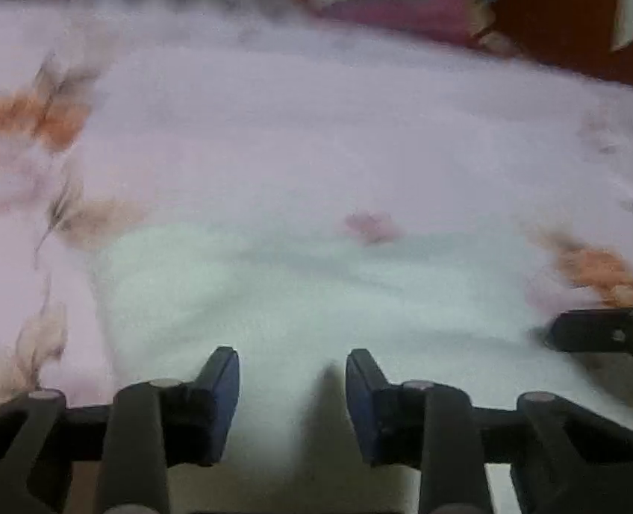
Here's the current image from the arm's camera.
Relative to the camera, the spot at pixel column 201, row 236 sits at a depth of 0.247 m.
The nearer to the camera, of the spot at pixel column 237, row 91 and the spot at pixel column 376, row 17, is the spot at pixel column 237, row 91.
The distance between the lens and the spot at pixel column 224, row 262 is 0.239 m.
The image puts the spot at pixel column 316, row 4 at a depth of 1.297 m.
